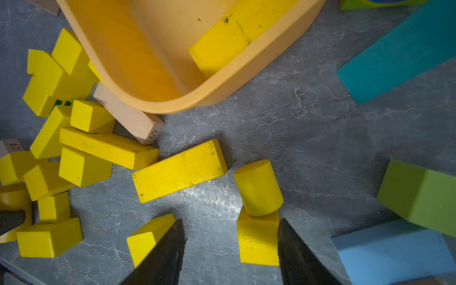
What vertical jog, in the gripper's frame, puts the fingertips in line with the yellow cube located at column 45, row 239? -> 3.1 in down
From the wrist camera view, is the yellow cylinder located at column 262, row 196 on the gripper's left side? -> no
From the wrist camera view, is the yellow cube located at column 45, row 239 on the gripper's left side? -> yes
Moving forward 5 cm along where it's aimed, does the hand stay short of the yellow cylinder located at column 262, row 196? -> no
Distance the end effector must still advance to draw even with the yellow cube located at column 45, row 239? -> 1.7 in
